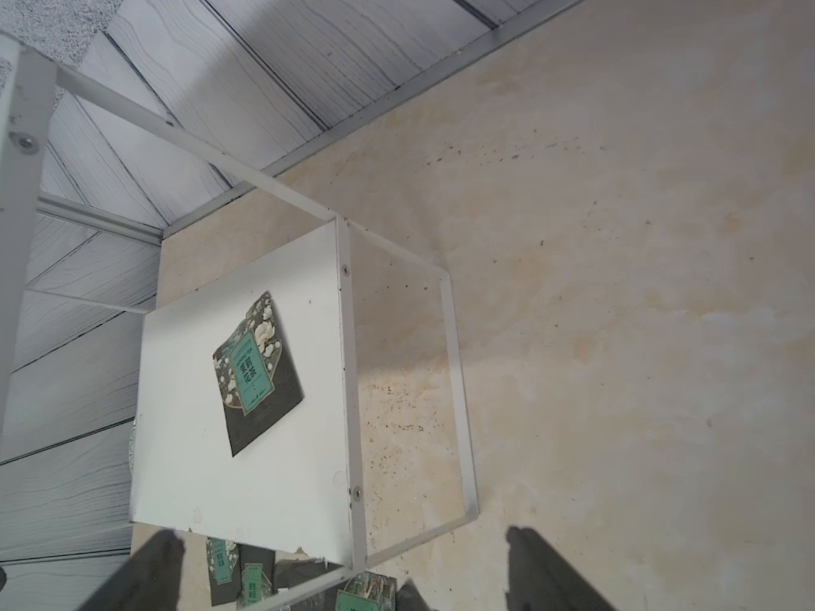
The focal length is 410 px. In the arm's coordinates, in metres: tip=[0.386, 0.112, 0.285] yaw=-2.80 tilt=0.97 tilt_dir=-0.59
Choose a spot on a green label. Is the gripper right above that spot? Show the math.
Green label: pixel (257, 381)
Spot straight below the gripper: (597, 461)
Error right in the image ≈ -0.178 m
Error up in the image ≈ 0.051 m
Image right, in the arm's axes = (cos(yaw), sin(yaw)) = (cos(-2.80), sin(-2.80)) = (-0.942, -0.335)
Image up, in the arm's axes = (-sin(yaw), cos(yaw)) = (0.335, -0.942)
Move = error right × image right + error up × image up = -0.178 × (-0.942, -0.335) + 0.051 × (0.335, -0.942) = (0.185, 0.012) m
New position = tip + move = (0.386, 0.112) + (0.185, 0.012) = (0.571, 0.124) m
Distance to move = √(0.185² + 0.012²) = 0.185 m
Lined up (within 0.02 m)? 0.185 ≥ 0.02, so no
